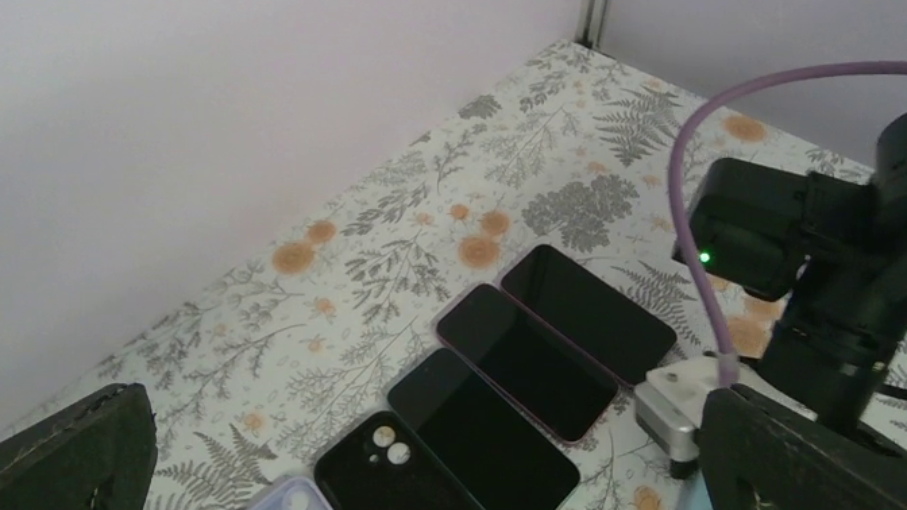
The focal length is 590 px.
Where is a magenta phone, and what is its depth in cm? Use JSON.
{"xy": [508, 344], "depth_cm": 48.9}
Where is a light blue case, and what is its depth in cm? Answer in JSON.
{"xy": [297, 493], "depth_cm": 42.2}
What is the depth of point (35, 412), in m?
0.472
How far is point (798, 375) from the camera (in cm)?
32.6
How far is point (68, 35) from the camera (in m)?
0.351
